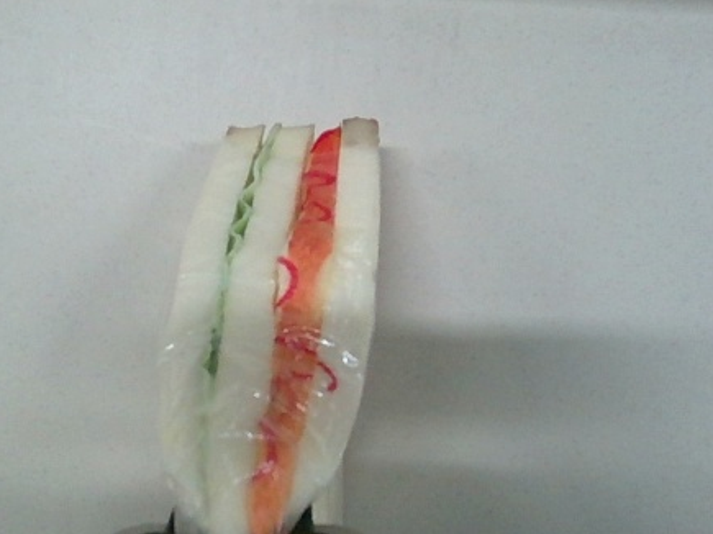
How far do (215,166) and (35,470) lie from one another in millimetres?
128

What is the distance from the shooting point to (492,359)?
0.736ft

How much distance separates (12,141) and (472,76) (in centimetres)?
15.7

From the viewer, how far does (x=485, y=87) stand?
0.219 meters

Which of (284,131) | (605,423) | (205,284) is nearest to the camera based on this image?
(205,284)

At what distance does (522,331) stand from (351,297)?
0.287 ft

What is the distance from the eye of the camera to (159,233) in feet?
0.703

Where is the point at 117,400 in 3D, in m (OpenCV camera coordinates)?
(-0.085, 0.047, 0.216)

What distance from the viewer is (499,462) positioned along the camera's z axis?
0.227 metres

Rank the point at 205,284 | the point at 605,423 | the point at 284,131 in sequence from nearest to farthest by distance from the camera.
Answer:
1. the point at 205,284
2. the point at 284,131
3. the point at 605,423

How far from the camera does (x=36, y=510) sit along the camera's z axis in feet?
0.710

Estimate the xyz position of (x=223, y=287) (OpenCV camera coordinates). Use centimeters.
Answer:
(-3.5, 0.5, 16.4)

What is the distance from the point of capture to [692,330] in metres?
0.229

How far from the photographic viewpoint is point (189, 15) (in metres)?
0.210

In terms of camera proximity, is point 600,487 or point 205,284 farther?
point 600,487

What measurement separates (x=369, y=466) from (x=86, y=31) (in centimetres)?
17.8

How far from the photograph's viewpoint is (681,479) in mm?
232

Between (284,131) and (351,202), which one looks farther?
(284,131)

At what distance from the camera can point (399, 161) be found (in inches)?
8.61

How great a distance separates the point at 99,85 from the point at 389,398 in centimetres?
14.6

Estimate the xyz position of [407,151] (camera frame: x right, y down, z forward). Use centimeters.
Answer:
(1.7, -3.9, 21.9)

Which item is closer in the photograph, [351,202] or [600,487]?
[351,202]

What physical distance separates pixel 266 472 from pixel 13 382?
12.7 cm
